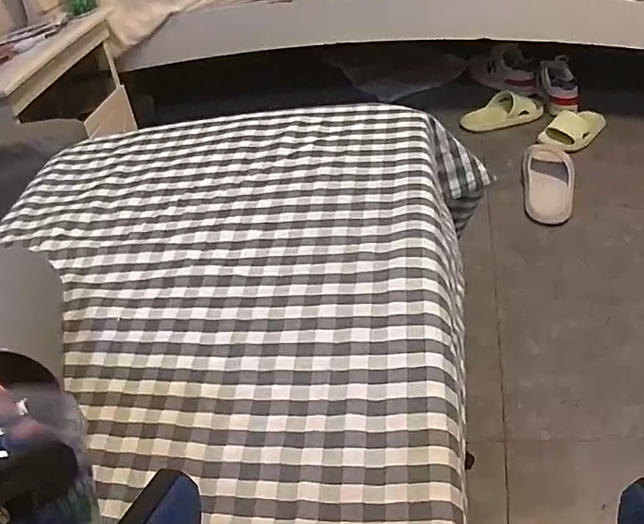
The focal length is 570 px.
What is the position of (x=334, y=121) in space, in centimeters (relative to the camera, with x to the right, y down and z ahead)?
(1.0, -12.9, 51.4)

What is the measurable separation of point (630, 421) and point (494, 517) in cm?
27.0

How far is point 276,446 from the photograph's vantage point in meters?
0.267

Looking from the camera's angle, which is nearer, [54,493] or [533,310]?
[54,493]

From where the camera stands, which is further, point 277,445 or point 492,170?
point 492,170

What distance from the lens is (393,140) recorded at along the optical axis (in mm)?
474

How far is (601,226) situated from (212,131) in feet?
2.956

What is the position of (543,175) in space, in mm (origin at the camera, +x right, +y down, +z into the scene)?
(491, -204, 1205)

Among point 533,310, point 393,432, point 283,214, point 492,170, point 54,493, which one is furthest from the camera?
point 492,170

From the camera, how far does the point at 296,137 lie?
499mm

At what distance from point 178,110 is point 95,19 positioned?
0.484 meters

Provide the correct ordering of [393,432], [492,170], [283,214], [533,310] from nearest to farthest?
[393,432] < [283,214] < [533,310] < [492,170]

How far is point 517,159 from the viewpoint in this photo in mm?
1338

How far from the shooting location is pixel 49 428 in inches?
6.24

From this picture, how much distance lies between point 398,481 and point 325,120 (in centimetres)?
35.8

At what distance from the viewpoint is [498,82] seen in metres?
1.573

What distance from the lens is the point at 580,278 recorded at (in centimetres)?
100.4

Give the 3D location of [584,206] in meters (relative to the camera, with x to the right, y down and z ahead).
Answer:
(0.576, -0.133, 1.167)

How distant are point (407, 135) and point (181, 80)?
152.8 centimetres

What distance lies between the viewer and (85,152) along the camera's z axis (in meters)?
0.558

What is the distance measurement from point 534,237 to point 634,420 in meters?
0.466

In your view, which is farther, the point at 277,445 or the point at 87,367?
the point at 87,367

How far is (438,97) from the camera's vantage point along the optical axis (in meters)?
1.648
